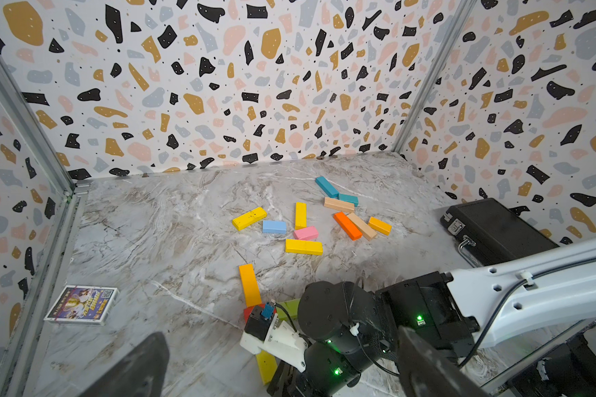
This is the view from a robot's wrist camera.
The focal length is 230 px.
* **lateral correction for the orange bar near <250, 285>:** Left.
* **the orange bar near <250, 285> forward separation from the fingertips along the tool axis:** 297 mm.
